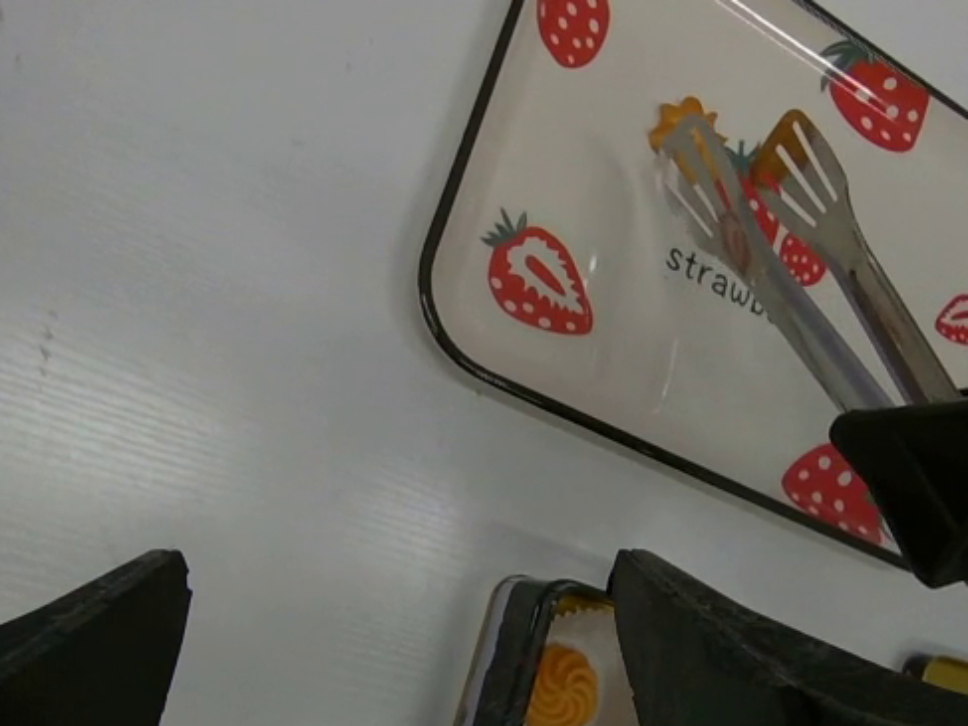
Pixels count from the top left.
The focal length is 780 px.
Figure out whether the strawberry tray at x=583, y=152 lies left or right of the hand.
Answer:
right
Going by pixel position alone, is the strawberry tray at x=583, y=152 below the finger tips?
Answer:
no
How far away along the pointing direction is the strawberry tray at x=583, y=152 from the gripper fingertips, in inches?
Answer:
11.0 inches
